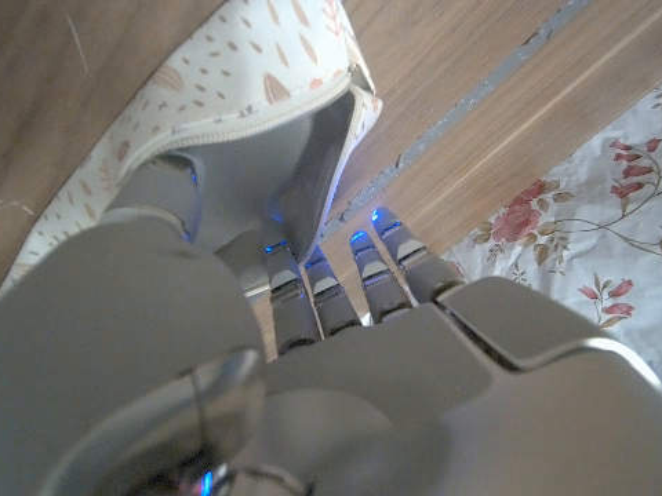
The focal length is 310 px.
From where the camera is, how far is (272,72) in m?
0.105

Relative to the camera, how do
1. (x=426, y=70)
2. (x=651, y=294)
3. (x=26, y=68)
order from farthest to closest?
1. (x=651, y=294)
2. (x=426, y=70)
3. (x=26, y=68)

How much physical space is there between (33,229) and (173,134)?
95 mm

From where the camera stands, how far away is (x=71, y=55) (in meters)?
0.106

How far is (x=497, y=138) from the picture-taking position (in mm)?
282

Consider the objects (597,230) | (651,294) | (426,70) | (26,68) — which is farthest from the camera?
(597,230)

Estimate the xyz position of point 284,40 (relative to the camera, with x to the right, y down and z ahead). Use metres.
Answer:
(-0.016, -0.065, 0.107)

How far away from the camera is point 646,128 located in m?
0.379

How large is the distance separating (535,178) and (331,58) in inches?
16.00

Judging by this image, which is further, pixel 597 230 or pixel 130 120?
pixel 597 230

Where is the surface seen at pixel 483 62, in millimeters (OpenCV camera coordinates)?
(99, -111, 201)

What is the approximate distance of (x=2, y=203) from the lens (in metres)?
0.128

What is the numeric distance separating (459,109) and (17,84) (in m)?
0.234

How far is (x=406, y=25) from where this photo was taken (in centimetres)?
15.6

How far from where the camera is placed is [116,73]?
0.115 meters

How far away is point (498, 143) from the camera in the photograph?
29.2 cm

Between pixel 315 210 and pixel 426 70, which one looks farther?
pixel 426 70

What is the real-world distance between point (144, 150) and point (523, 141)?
34.0 cm

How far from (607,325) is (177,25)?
17.55 inches

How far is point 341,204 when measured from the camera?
0.790 ft

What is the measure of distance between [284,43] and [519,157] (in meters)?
0.321

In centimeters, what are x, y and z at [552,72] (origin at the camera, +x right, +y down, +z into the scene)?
(17.9, -13.0, 24.8)

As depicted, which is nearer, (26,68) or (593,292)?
(26,68)
